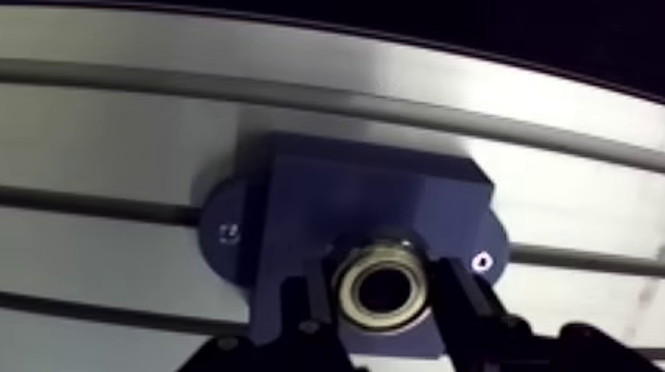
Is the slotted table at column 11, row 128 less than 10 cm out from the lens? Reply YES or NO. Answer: NO
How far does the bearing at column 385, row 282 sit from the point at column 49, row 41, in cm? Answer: 13.8
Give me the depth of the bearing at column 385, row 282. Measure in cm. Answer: 17.8
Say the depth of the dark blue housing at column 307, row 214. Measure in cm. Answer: 19.4
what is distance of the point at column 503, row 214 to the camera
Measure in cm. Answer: 23.0
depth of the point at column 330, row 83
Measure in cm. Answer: 20.3
